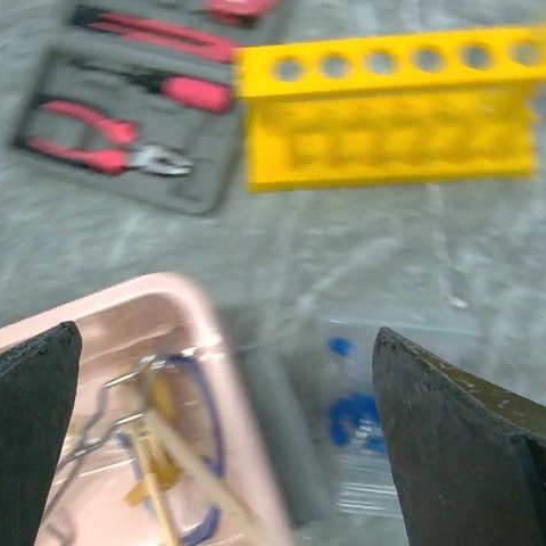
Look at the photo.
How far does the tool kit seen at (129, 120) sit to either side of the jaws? 101mm left.
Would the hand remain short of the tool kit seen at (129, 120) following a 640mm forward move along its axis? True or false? False
